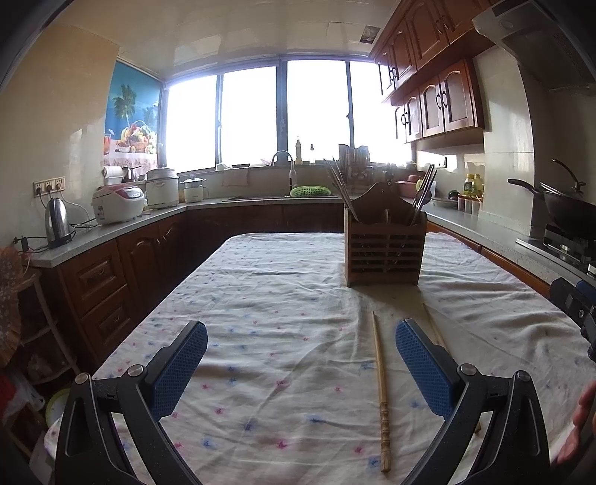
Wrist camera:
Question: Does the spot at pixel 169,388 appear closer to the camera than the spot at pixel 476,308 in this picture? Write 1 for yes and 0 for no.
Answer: 1

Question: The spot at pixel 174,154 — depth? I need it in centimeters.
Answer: ~221 cm

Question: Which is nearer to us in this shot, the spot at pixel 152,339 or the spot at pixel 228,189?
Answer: the spot at pixel 152,339

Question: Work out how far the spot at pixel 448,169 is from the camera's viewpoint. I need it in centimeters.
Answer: ~154 cm

